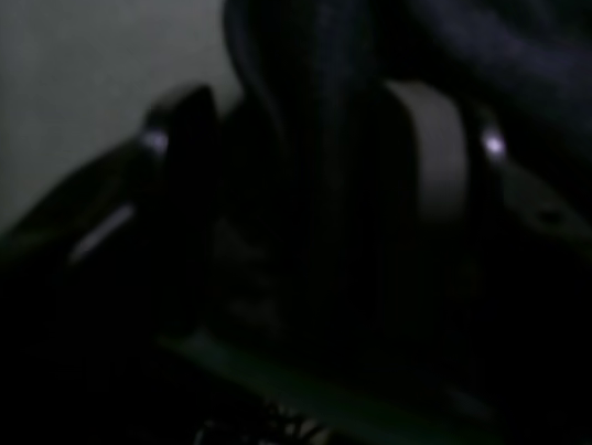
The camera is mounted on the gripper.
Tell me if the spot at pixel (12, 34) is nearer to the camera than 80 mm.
nope
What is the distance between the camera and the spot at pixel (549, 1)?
roughly 123 mm
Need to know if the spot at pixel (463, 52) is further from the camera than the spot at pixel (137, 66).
nope
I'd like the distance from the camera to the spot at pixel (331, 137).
roughly 115 mm
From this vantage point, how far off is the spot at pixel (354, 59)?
roughly 118 mm
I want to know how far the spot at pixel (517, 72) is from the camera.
roughly 118 mm
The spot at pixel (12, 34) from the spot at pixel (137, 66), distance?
roughly 38 mm
